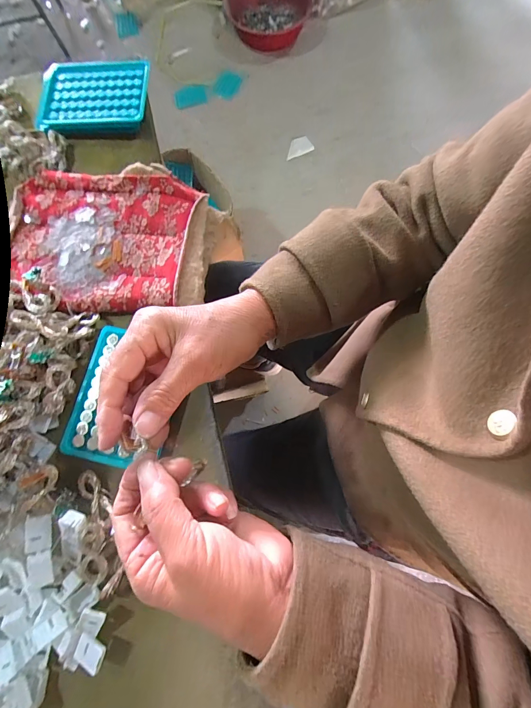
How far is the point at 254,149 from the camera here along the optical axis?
128.1cm

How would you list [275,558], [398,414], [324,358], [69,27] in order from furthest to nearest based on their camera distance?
1. [69,27]
2. [324,358]
3. [398,414]
4. [275,558]

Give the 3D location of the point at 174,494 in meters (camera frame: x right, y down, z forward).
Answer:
(-0.052, 0.081, 0.186)

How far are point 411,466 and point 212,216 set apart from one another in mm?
340

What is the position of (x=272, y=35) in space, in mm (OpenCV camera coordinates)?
(29, -1266, 1282)

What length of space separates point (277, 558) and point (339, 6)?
1.948 meters

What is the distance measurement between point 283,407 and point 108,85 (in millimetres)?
839

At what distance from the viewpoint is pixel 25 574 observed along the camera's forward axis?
0.263 m

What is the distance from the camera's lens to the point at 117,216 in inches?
14.26

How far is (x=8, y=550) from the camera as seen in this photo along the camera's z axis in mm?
273

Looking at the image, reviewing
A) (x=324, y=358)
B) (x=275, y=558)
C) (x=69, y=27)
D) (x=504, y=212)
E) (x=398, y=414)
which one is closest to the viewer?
(x=504, y=212)

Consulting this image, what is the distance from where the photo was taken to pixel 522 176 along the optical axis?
0.520 ft

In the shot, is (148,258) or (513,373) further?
(148,258)

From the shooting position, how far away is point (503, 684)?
0.181 meters

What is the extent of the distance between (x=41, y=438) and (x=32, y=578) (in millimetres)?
116

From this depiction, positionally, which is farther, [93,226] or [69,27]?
[69,27]

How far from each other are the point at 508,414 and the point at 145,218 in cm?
37.5

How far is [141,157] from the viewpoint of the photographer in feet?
1.334

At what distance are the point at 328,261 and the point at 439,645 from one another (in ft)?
0.819

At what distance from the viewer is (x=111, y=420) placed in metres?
0.194

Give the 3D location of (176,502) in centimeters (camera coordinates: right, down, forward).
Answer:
(-5.1, 8.4, 18.2)

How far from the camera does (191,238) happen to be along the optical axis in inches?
14.28

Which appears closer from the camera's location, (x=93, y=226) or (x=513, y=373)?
(x=513, y=373)
